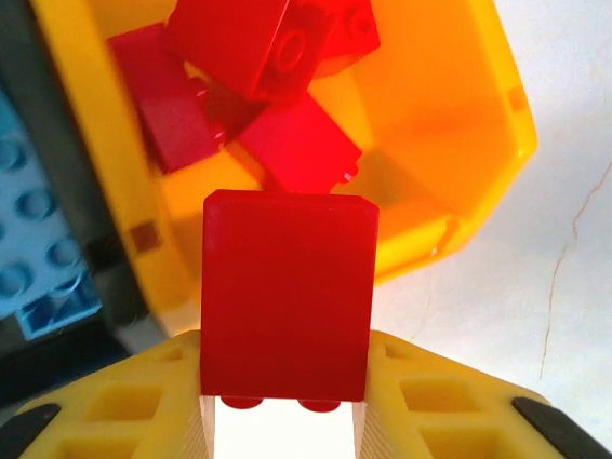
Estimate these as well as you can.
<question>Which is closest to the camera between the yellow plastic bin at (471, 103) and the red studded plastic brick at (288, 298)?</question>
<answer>The red studded plastic brick is closest.</answer>
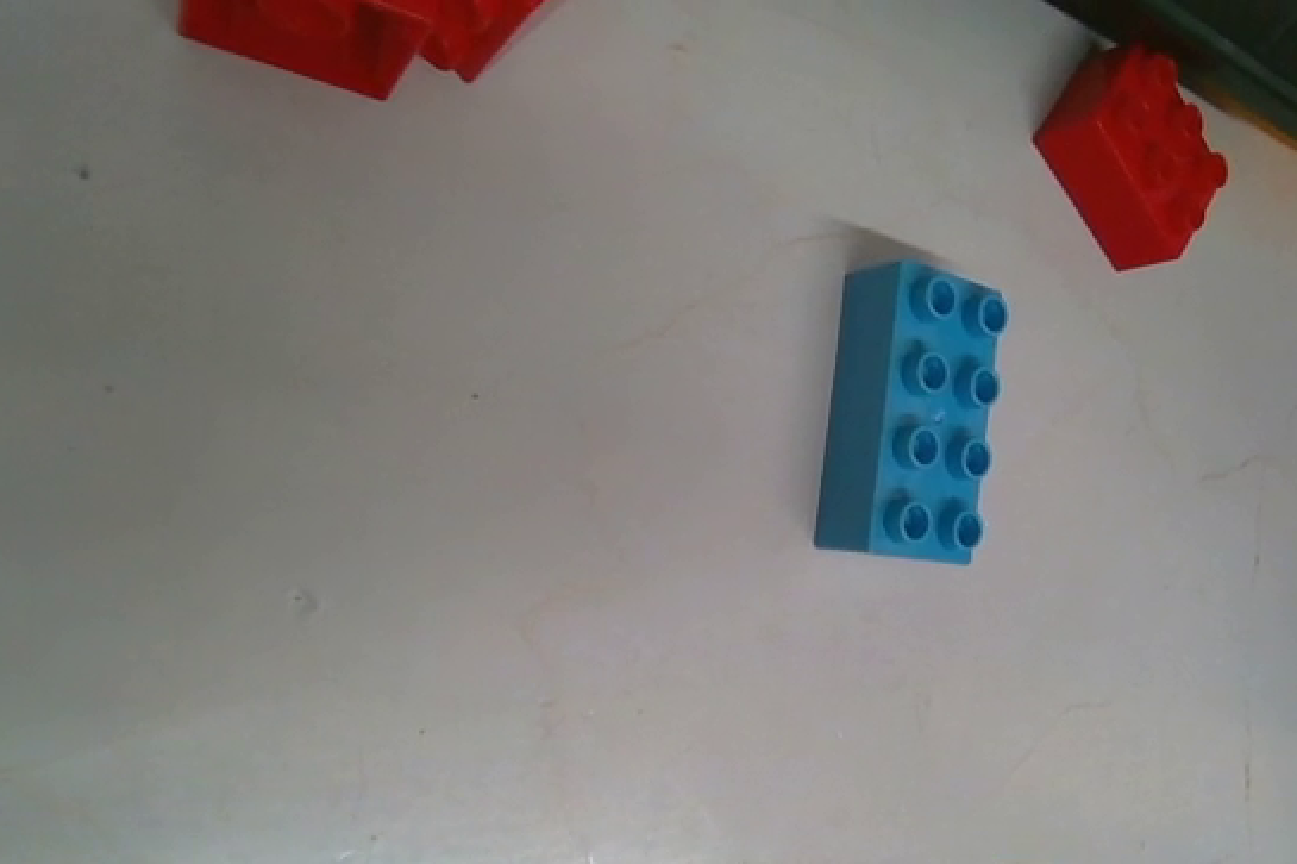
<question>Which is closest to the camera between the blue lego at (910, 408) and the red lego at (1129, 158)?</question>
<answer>The blue lego is closest.</answer>
